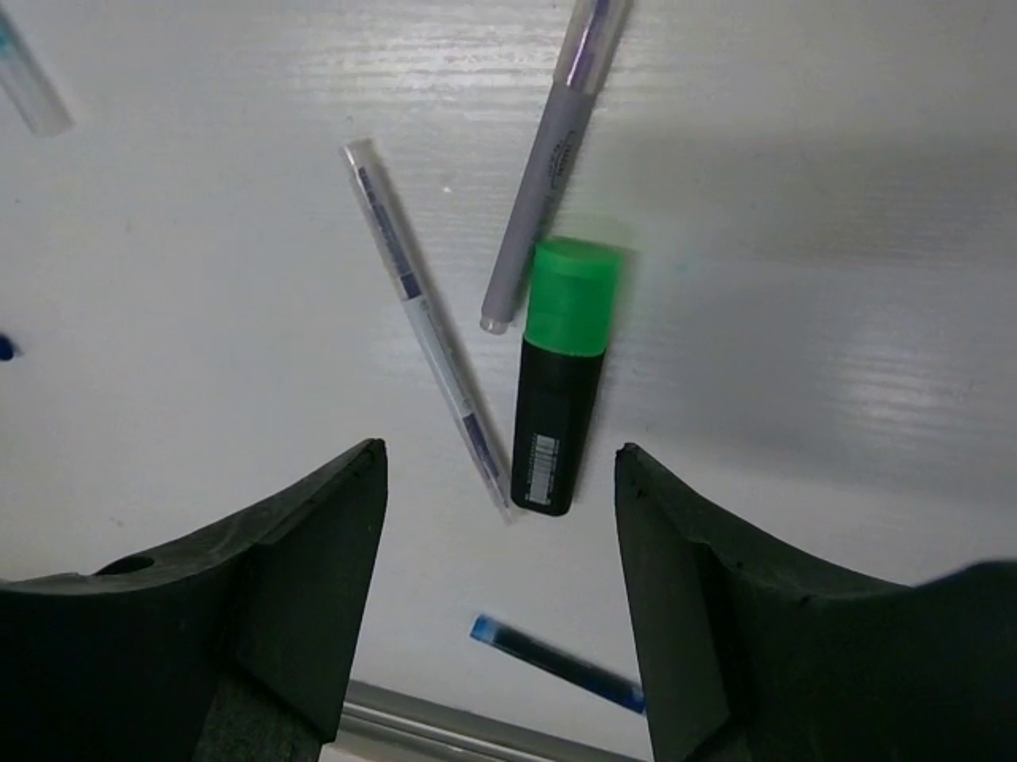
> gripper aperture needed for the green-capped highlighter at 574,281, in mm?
26
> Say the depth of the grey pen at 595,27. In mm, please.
166
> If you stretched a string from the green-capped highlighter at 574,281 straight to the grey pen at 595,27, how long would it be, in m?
0.069
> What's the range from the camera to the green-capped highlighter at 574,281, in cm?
18.9
